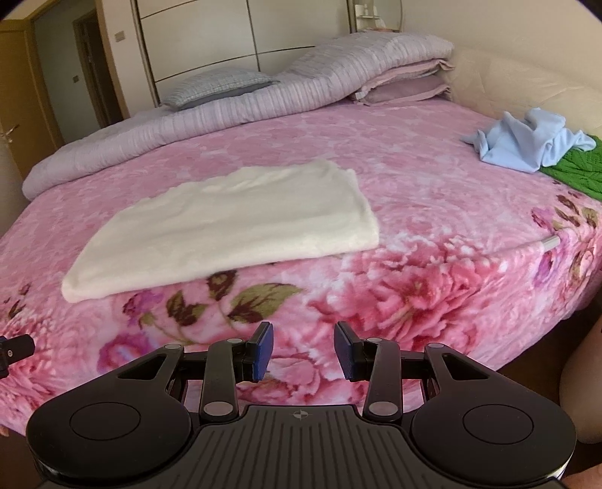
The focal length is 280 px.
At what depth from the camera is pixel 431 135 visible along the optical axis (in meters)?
0.642

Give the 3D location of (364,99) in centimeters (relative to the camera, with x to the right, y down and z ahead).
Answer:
(23.1, -59.0, 89.3)

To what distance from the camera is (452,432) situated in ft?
0.148

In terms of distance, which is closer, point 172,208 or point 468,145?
point 172,208

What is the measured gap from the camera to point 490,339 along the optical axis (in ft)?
1.161

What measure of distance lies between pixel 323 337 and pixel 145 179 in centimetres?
68.2

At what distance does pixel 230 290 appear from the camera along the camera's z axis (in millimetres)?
320

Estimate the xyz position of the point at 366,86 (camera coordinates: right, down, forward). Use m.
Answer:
(0.234, -0.628, 0.853)

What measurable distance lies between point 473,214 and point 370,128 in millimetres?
468

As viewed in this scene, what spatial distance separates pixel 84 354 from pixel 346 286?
1.139ft

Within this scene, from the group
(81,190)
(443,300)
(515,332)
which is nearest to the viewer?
(443,300)

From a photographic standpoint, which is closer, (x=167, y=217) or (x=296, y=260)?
(x=296, y=260)

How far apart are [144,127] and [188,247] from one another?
771 mm

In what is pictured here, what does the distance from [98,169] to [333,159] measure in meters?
0.909

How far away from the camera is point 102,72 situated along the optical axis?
1897mm

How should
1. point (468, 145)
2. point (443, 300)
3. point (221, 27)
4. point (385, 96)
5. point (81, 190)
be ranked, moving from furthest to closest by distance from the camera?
1. point (221, 27)
2. point (385, 96)
3. point (81, 190)
4. point (468, 145)
5. point (443, 300)

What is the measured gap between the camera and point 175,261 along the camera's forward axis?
34.5 cm

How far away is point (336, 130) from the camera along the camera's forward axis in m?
0.722

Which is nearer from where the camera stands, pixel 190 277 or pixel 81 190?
pixel 190 277

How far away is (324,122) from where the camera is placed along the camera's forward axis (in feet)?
2.569

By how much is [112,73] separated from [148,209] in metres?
1.985

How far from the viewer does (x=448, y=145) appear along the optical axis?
0.583m

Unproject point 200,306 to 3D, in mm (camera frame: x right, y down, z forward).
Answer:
(-118, 53, 308)
